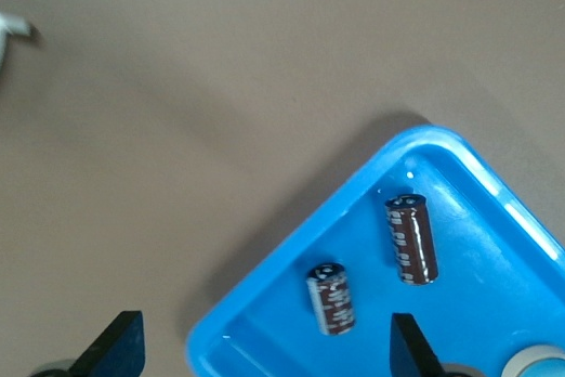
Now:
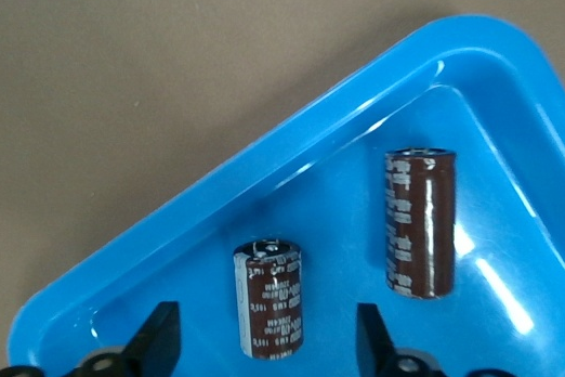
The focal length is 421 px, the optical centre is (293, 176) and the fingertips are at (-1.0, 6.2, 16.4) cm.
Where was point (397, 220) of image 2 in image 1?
[398, 243]
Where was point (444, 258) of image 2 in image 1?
[430, 259]
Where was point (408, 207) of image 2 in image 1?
[403, 236]
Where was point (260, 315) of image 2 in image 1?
[329, 311]
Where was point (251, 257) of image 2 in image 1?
[318, 279]
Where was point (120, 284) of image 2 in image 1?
[244, 308]
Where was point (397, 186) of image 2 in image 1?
[395, 225]
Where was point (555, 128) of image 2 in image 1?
[479, 180]
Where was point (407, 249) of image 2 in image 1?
[407, 259]
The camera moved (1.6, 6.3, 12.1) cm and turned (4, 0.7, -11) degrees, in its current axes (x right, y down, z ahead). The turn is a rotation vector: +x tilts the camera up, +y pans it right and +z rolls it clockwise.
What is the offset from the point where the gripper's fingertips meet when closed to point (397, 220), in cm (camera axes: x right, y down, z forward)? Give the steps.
Match in image 1: (398, 243)
Lens distortion: small
Without the rotation = (398, 243) rotated by (-4, -0.7, 11) degrees = (376, 292)
Parallax in y = 292 - 220 = 72 px
Pixels from centre = 292 - 176 = 116 px
Depth = (focal length · move down - pixels from centre · move ahead) / parallax = (421 · 6.3 - 116 · 12.1) / 72 = (2652.3 - 1403.6) / 72 = 1248.7 / 72 = 17.3 cm
Right of the camera = (x - centre x) · depth / focal length = (397 - 293) · 17.3 / 421 = 4.3 cm
Down from the camera = (y - centre y) · depth / focal length = (220 - 176) · 17.3 / 421 = 1.8 cm
From the fingertips = (right, down, depth) - fingertips = (4.3, 1.8, 17.3) - (-1.0, 6.2, 16.4) = (5.3, -4.4, 0.9) cm
Between the fingers? no
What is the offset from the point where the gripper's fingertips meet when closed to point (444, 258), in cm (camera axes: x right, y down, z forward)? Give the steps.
Match in image 1: (430, 259)
Lens distortion: small
Without the rotation = (430, 259) rotated by (-4, -0.7, 11) degrees = (405, 314)
Parallax in y = 314 - 258 = 56 px
Pixels from centre = 314 - 176 = 138 px
Depth = (focal length · move down - pixels from centre · move ahead) / parallax = (421 · 6.3 - 138 · 12.1) / 56 = (2652.3 - 1669.8) / 56 = 982.5 / 56 = 17.5 cm
Right of the camera = (x - centre x) · depth / focal length = (444 - 293) · 17.5 / 421 = 6.3 cm
Down from the camera = (y - centre y) · depth / focal length = (258 - 176) · 17.5 / 421 = 3.4 cm
From the fingertips = (right, down, depth) - fingertips = (6.3, 3.4, 17.5) - (-1.0, 6.2, 16.4) = (7.3, -2.8, 1.1) cm
Between the fingers? no
